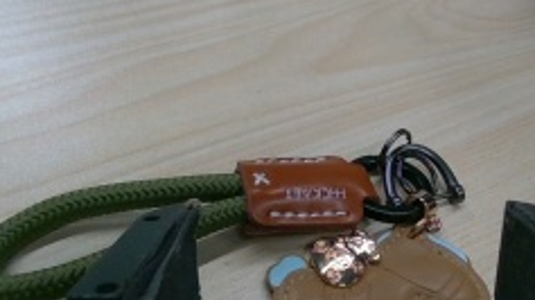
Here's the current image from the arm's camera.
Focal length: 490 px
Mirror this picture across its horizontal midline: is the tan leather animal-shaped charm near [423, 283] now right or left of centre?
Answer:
right
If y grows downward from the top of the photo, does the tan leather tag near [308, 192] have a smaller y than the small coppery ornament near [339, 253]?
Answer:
yes
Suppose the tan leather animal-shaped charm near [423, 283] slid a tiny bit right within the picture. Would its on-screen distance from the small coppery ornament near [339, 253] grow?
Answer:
yes
